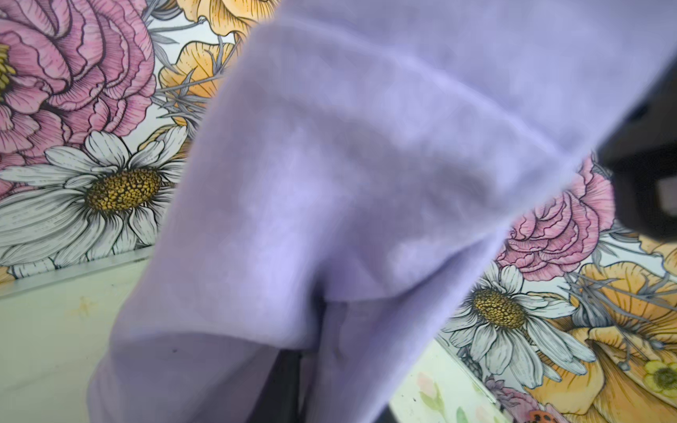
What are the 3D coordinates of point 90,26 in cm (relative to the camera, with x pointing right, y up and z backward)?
(-28.3, 19.7, -27.3)

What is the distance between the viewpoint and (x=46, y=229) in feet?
1.213

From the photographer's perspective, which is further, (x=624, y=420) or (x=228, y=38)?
(x=624, y=420)

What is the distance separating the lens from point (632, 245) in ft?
1.661

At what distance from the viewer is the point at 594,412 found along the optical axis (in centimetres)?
58.4

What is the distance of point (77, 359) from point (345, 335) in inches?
18.65

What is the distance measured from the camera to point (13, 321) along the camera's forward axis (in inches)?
13.35

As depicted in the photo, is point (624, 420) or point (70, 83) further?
point (624, 420)

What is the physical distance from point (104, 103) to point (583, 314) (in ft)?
2.897

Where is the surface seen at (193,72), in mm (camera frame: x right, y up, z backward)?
(-220, 197, -378)

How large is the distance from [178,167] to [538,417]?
2.967ft

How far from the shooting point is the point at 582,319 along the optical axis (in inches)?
22.35

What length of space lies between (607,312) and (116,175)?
35.12 inches

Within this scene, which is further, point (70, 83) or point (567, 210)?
point (567, 210)

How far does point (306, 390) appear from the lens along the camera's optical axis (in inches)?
2.63

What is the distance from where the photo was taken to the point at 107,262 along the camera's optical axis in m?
0.458

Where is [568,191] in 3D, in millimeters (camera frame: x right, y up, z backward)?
(442, 37, -543)

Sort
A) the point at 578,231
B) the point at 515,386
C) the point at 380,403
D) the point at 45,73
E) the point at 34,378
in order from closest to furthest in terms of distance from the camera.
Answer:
the point at 380,403 → the point at 45,73 → the point at 34,378 → the point at 578,231 → the point at 515,386

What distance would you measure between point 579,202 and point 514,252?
14.7 cm

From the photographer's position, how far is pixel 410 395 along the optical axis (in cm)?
53.7

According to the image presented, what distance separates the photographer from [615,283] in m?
0.529

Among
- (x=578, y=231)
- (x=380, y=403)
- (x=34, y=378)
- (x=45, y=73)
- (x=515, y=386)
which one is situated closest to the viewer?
(x=380, y=403)

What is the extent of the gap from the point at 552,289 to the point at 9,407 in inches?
34.19
